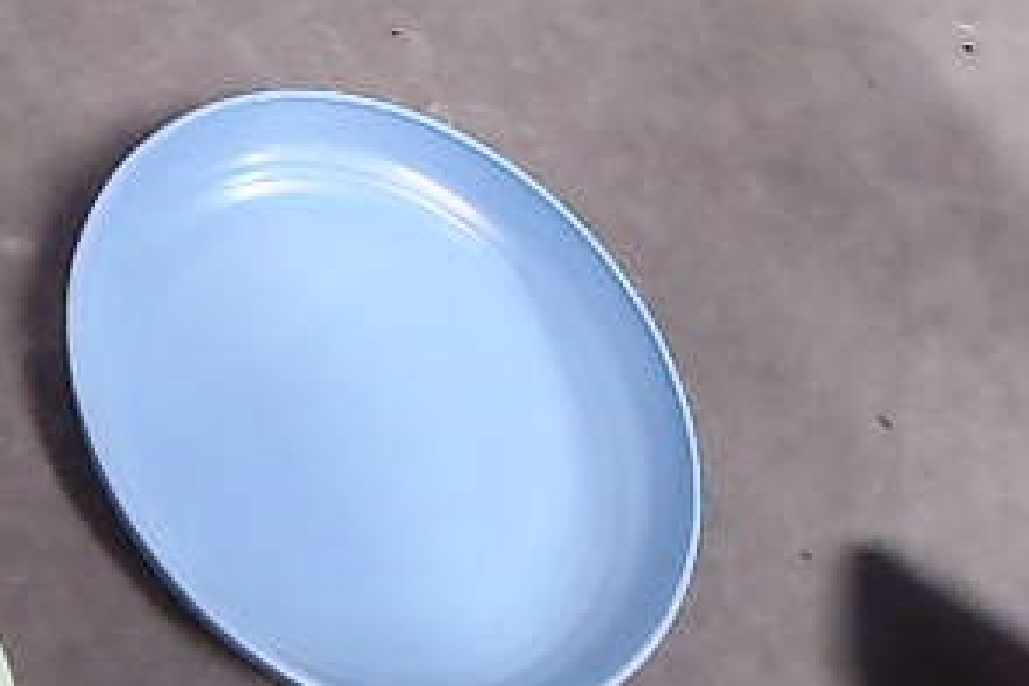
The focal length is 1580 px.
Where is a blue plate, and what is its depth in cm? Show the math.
Pixel: (383, 407)
Edge pixels: (129, 157), (636, 664)
Size in pixels = sqrt((636 - 129)^2 + (664 - 157)^2) = 717 px
Real size: about 19.8 cm
Distance from the camera = focal length * real size / size in pixels = 1580 * 19.8 / 717 = 43.6 cm
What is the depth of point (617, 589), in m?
0.46
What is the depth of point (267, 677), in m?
0.40
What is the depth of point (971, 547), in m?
0.56
